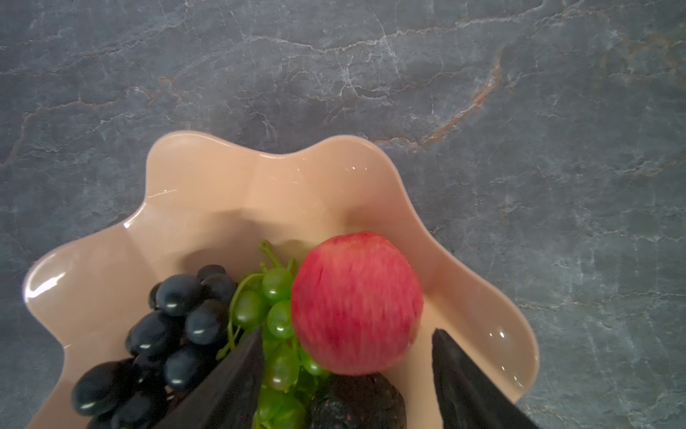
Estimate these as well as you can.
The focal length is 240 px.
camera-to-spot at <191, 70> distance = 197mm
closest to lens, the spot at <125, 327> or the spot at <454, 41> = The spot at <125, 327>
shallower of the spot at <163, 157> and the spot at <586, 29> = The spot at <163, 157>
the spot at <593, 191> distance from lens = 155mm
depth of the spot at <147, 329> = 108mm
